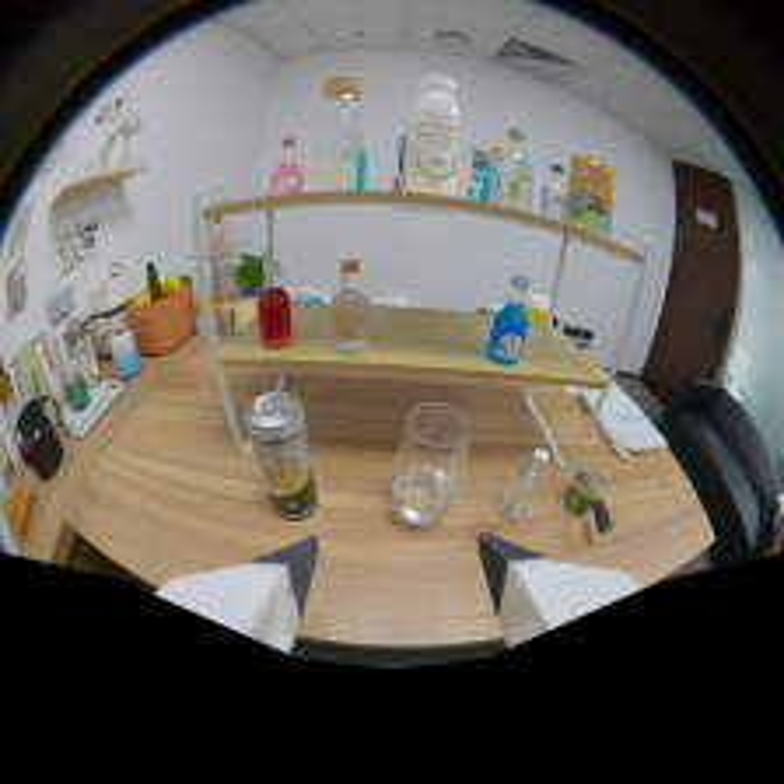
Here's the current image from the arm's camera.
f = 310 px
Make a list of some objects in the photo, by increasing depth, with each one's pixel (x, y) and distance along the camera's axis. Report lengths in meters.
- beverage can: [589, 187]; 0.206 m
- beverage can: [274, 421]; 0.247 m
- clear drinking glass: [428, 470]; 0.264 m
- white bottle: [554, 194]; 0.293 m
- small clear glass bottle: [348, 302]; 0.295 m
- red liquid bottle: [274, 306]; 0.298 m
- blue liquid bottle: [509, 327]; 0.302 m
- white bottle: [519, 495]; 0.313 m
- clear drinking glass: [589, 484]; 0.320 m
- green lime: [575, 502]; 0.327 m
- two-tier wooden shelf rack: [404, 341]; 0.363 m
- orange basket: [159, 327]; 0.590 m

